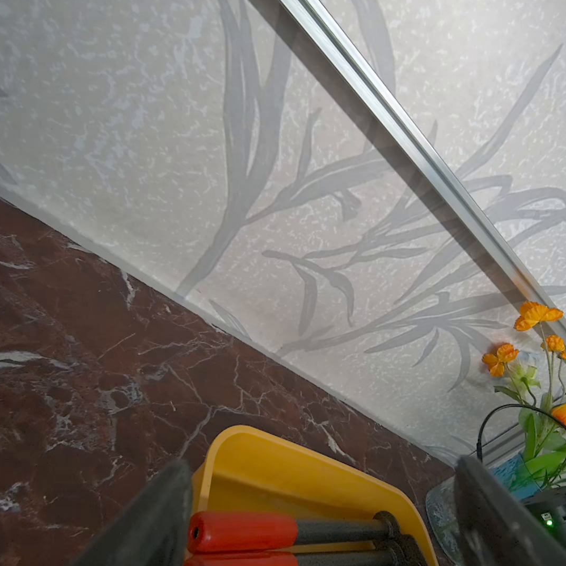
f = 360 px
(1) What translation of the gripper, in its own frame, lands the fingertips on the red grip at <217, 530>?
(A) left: 3.0 in; down: 7.2 in; forward: 3.5 in
(B) right: 3.0 in; down: 7.2 in; forward: 3.5 in
(C) left: 3.0 in; up: 7.2 in; forward: 3.5 in
(D) right: 3.0 in; up: 7.2 in; forward: 3.5 in
Solution: (A) left: 3.0 in; down: 7.2 in; forward: 3.5 in
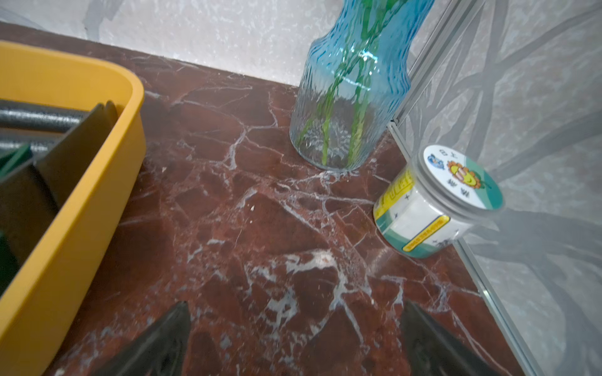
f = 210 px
(2) What translation of the gripper, in its own frame, lands the fingertips on the shallow yellow plastic storage box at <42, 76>?
(A) right: 9.1 in; up: 3.5 in; forward: 5.9 in
(B) left: 9.1 in; up: 3.5 in; forward: 5.9 in
(C) left: 9.1 in; down: 3.5 in; forward: 5.9 in
(D) right: 9.1 in; down: 3.5 in; forward: 5.9 in
Solution: (B) left: 9.1 in; up: 3.5 in; forward: 5.9 in
